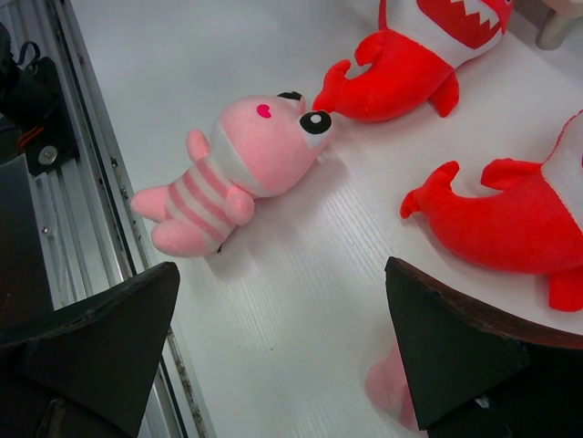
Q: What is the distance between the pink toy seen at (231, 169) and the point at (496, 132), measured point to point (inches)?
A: 10in.
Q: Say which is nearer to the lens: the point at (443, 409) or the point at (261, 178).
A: The point at (443, 409).
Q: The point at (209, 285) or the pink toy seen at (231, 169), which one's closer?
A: The pink toy seen at (231, 169).
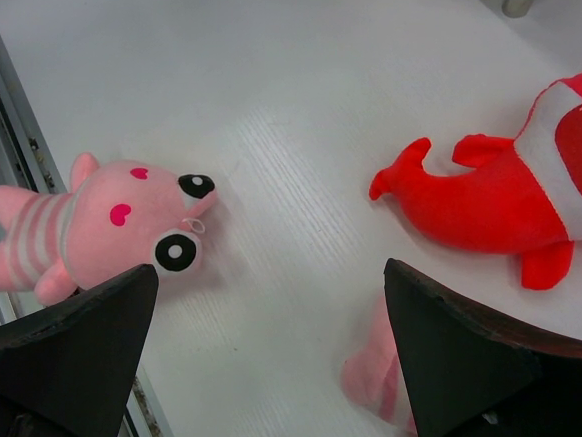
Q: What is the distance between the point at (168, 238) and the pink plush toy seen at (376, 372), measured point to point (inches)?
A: 7in.
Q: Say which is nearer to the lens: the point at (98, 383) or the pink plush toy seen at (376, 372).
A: The point at (98, 383).
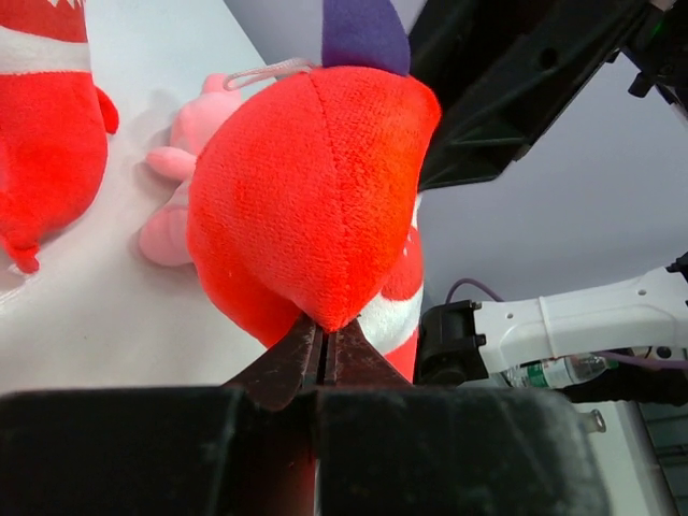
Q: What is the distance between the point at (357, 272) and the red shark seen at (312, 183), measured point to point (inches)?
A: 1in.
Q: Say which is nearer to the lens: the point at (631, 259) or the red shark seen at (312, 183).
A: The red shark seen at (312, 183).
